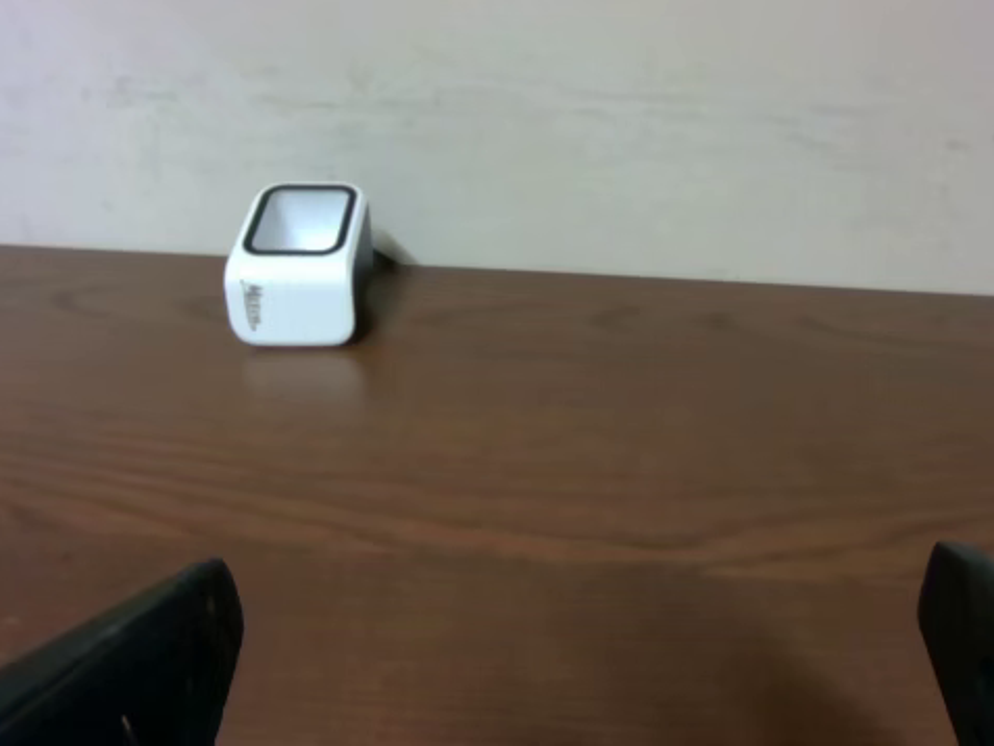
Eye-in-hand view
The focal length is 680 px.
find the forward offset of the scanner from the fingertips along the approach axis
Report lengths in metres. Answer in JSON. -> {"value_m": 0.366}
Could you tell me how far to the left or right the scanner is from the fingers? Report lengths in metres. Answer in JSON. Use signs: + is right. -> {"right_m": -0.182}
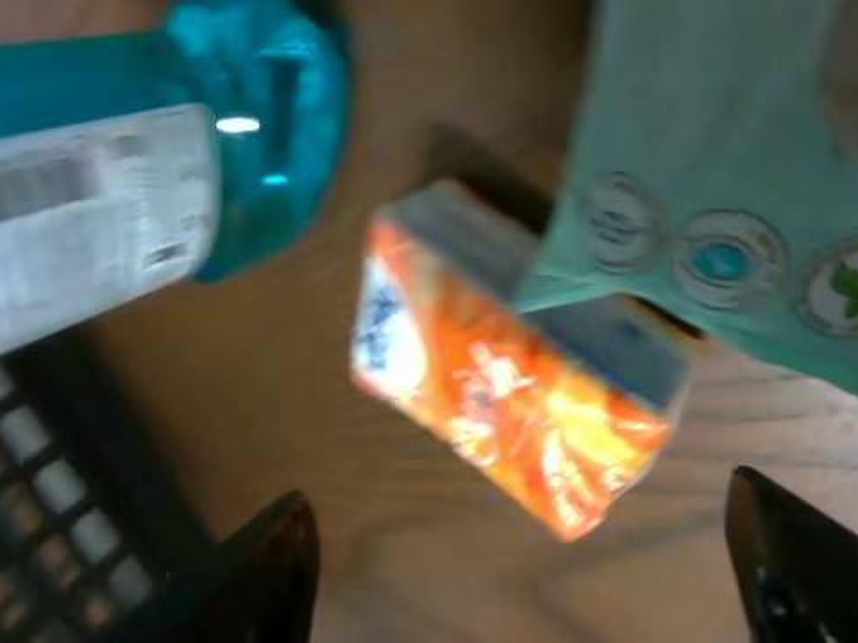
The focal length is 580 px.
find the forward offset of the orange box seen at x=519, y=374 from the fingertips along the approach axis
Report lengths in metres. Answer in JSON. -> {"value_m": 0.028}
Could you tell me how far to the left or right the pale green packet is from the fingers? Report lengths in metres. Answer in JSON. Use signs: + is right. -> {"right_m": 0.034}
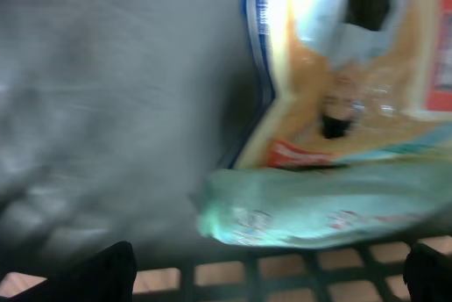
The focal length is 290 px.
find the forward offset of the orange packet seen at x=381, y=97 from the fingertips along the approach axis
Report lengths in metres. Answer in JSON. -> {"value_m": 0.031}
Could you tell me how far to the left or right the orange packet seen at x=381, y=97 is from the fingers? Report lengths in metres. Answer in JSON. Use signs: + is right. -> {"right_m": 0.042}
